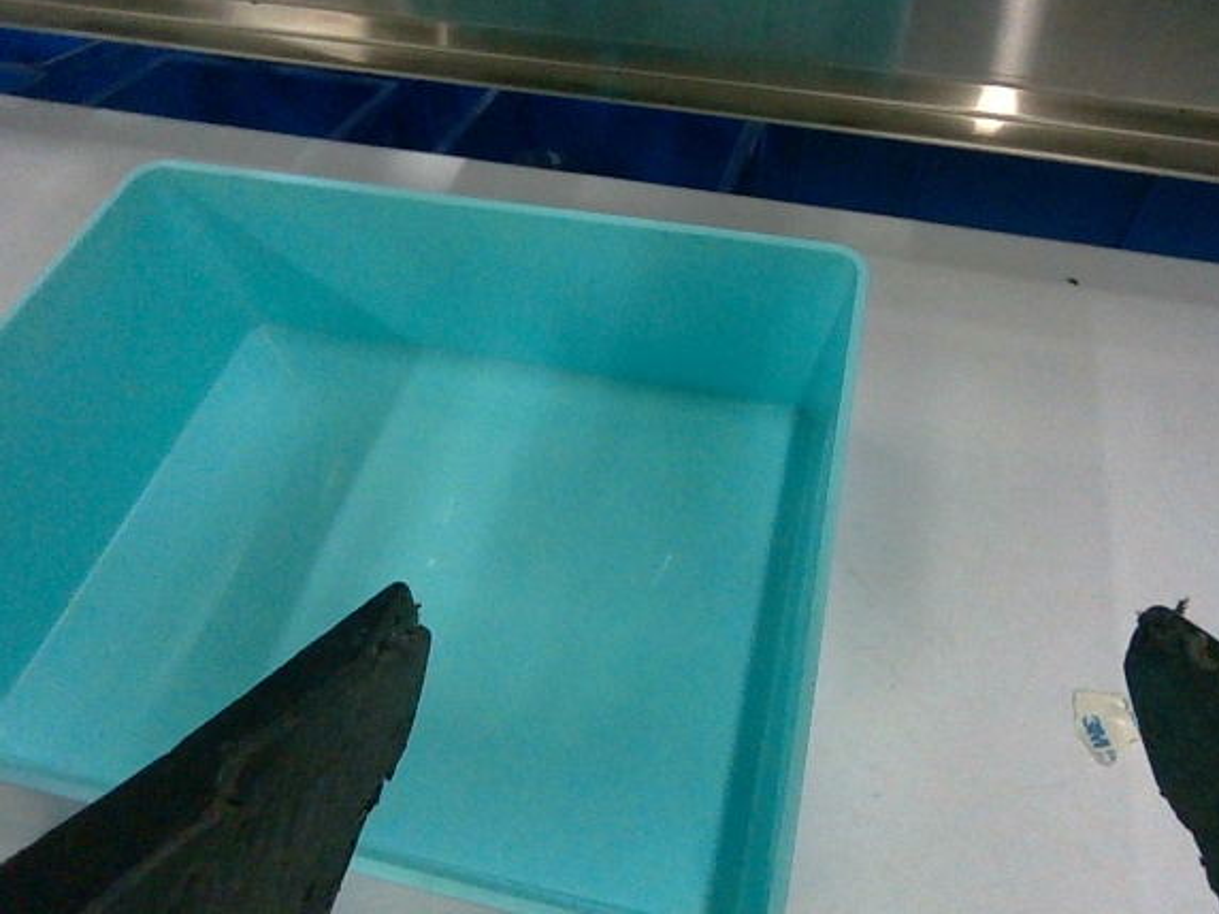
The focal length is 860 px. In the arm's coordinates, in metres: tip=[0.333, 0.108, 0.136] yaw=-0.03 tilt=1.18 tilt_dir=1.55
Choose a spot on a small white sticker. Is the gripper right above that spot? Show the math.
Small white sticker: pixel (1096, 729)
Where the gripper would land: (754, 856)
Offset right in the picture: about 0.130 m
Offset up in the picture: about 0.059 m
Picture right, in the arm's axes = (cos(yaw), sin(yaw)) = (cos(-0.03), sin(-0.03)) = (1.000, -0.030)
Picture up, in the arm's axes = (-sin(yaw), cos(yaw)) = (0.030, 1.000)
Move = offset right * picture right + offset up * picture up = 0.130 * (1.000, -0.030) + 0.059 * (0.030, 1.000) = (0.132, 0.055) m
New position = tip + move = (0.333, 0.108) + (0.132, 0.055) = (0.465, 0.163) m
Length of the move = sqrt(0.132^2 + 0.055^2) = 0.143 m
Lined up (within 0.02 m)? 0.143 >= 0.02, so no
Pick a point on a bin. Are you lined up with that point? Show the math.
Bin: pixel (429, 533)
Where the gripper would land: (754, 856)
Offset right in the picture: about -0.136 m
Offset up in the picture: about 0.139 m
Picture right, in the arm's axes = (cos(yaw), sin(yaw)) = (cos(-0.03), sin(-0.03)) = (1.000, -0.030)
Picture up, in the arm's axes = (-sin(yaw), cos(yaw)) = (0.030, 1.000)
Move = offset right * picture right + offset up * picture up = -0.136 * (1.000, -0.030) + 0.139 * (0.030, 1.000) = (-0.132, 0.143) m
New position = tip + move = (0.333, 0.108) + (-0.132, 0.143) = (0.201, 0.251) m
Length of the move = sqrt((-0.132)^2 + 0.143^2) = 0.195 m
Lined up (within 0.02 m)? 0.195 >= 0.02, so no
